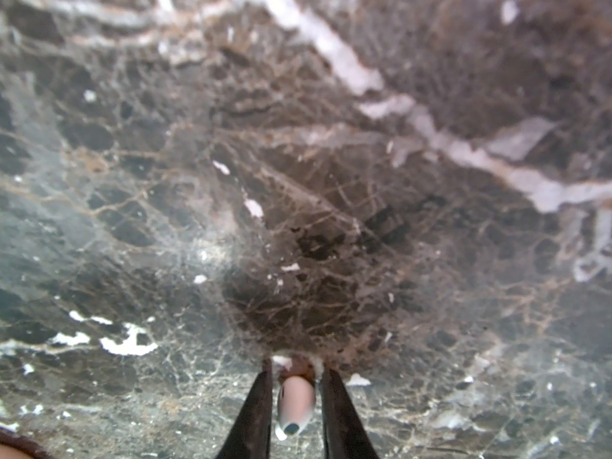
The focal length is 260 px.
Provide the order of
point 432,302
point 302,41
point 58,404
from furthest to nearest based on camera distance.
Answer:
point 58,404 → point 432,302 → point 302,41

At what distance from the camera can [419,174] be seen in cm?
6.6

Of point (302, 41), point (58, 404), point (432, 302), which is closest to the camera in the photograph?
point (302, 41)

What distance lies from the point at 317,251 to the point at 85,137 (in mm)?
67

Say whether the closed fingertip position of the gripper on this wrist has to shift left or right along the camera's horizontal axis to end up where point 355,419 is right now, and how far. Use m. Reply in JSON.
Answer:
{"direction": "right", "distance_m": 0.018}

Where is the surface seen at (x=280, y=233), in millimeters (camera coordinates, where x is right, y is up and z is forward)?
(-8, -1, 73)

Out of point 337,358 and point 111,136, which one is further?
point 337,358

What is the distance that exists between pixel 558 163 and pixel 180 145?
92 millimetres

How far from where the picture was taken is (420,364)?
0.296 feet

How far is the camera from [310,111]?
61 millimetres

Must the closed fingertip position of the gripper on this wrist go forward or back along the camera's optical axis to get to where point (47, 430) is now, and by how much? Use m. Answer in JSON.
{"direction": "forward", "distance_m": 0.020}

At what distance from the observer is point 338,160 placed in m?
0.065

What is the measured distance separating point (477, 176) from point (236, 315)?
7.9 cm

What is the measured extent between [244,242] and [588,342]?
0.367ft

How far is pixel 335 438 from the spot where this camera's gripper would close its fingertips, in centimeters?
3.3

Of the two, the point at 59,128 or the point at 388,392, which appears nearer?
the point at 59,128

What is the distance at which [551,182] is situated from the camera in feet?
0.218

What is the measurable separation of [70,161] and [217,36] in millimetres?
50

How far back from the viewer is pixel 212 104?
61 mm

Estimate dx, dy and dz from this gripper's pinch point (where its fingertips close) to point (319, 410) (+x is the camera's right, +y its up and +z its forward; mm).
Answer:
(10, -14, 9)

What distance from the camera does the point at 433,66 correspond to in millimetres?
58

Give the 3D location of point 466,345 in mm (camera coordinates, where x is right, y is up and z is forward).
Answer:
(53, -36, 86)

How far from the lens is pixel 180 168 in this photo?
0.067 m

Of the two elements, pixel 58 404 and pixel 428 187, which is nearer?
pixel 428 187

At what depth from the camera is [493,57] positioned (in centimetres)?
5.7

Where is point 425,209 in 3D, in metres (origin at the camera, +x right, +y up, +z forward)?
(0.031, 0.005, 0.069)

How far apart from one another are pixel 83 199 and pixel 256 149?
52 mm
